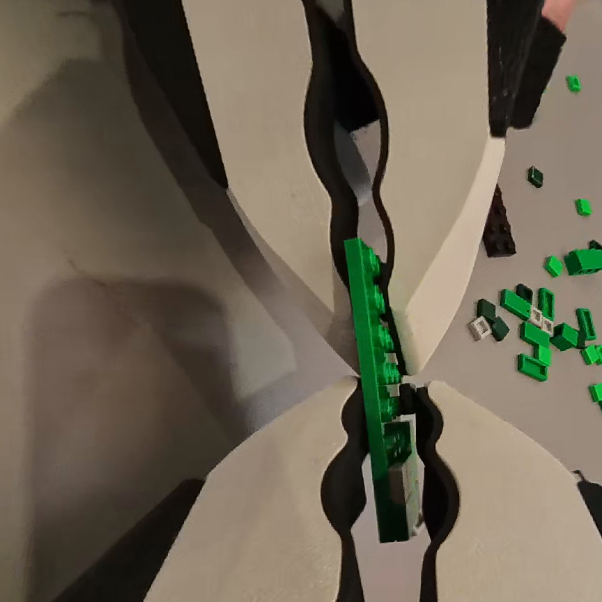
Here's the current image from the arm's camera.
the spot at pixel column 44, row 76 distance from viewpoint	19 cm
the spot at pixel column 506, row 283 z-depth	25 cm
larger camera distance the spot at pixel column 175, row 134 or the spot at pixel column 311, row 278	The spot at pixel column 175, row 134
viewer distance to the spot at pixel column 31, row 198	17 cm
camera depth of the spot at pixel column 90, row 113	19 cm
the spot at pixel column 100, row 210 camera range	18 cm
